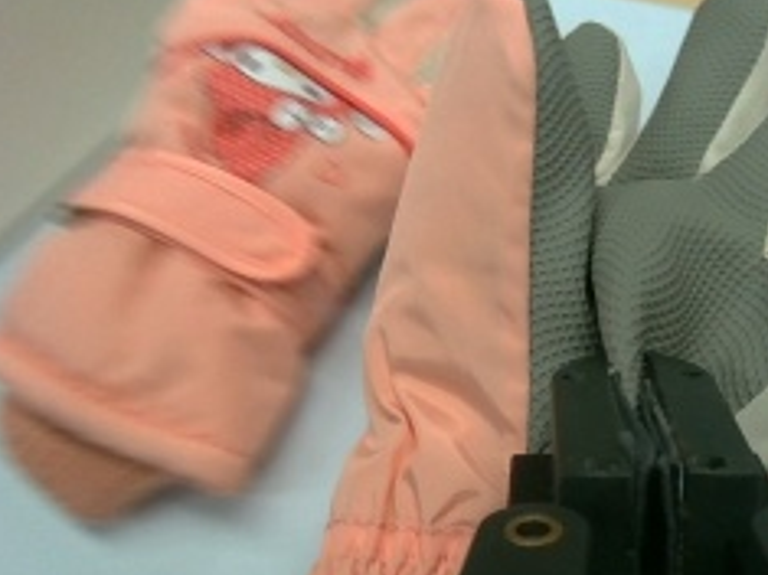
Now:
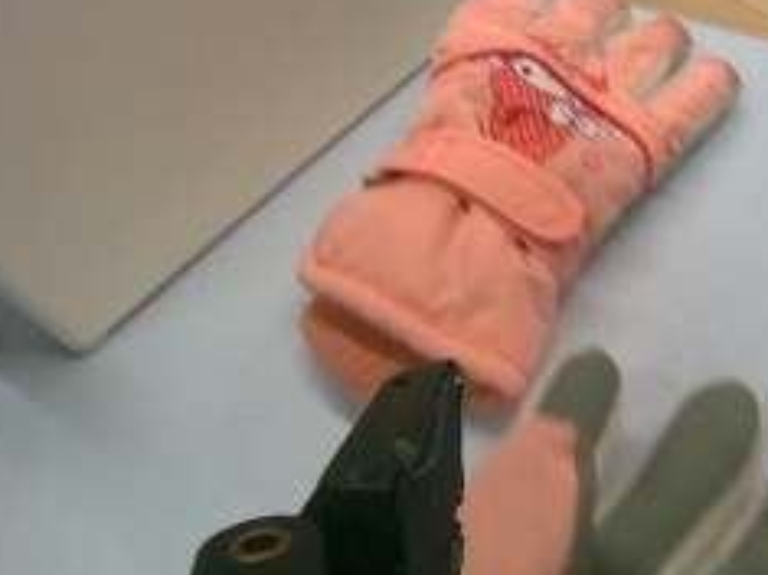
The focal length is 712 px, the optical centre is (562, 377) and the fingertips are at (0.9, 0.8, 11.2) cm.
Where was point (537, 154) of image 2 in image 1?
[259, 170]
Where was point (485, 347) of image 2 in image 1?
[182, 429]
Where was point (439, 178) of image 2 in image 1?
[120, 215]
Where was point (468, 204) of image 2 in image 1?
[162, 244]
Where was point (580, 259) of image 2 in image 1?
[333, 293]
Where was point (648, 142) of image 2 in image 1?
[414, 138]
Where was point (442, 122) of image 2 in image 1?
[139, 139]
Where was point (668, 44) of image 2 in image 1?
[460, 8]
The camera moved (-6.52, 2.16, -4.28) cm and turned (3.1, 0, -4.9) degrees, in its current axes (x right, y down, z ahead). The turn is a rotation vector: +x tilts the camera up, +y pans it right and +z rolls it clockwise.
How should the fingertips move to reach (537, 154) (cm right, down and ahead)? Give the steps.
Match in image 1: (259, 170)
Lens distortion: small
Without the rotation = (259, 170) rotated by (-3.1, 0, 4.9) degrees = (280, 187)
Parallax in x = 280 − 537 = -257 px
Pixels from centre = 280 − 562 = -282 px
Depth = (focal length × move right − pixels from centre × move ahead) ÷ parallax = (712 × (-6.52) − (-282) × (-4.28)) ÷ (-257) = (-4642.24 − 1206.96) ÷ (-257) = -5849.2 ÷ (-257) = 22.8 cm
Right of the camera = (x − centre x) × depth ÷ focal length = (537 − 562) × 22.8 ÷ 712 = -0.8 cm
Down from the camera = (y − centre y) × depth ÷ focal length = (154 − 377) × 22.8 ÷ 712 = -7.1 cm
Offset = (right, down, depth) − fingertips = (-0.8, -7.1, 22.8) − (0.9, 0.8, 11.2) = (-1.7, -7.9, 11.6) cm
Would the fingertips close on that exact spot? no
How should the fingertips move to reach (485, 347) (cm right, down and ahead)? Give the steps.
Match in image 1: (182, 429)
Lens distortion: small
Without the rotation = (182, 429) rotated by (-3.1, 0, 4.9) degrees = (176, 435)
Parallax in x = 176 − 485 = -309 px
Pixels from centre = 176 − 562 = -386 px
Depth = (focal length × move right − pixels from centre × move ahead) ÷ parallax = (712 × (-6.52) − (-386) × (-4.28)) ÷ (-309) = (-4642.24 − 1652.08) ÷ (-309) = -6294.32 ÷ (-309) = 20.4 cm
Right of the camera = (x − centre x) × depth ÷ focal length = (485 − 562) × 20.4 ÷ 712 = -2.2 cm
Down from the camera = (y − centre y) × depth ÷ focal length = (347 − 377) × 20.4 ÷ 712 = -0.9 cm
Offset = (right, down, depth) − fingertips = (-2.2, -0.9, 20.4) − (0.9, 0.8, 11.2) = (-3.1, -1.7, 9.2) cm
Would the fingertips close on that exact spot? no
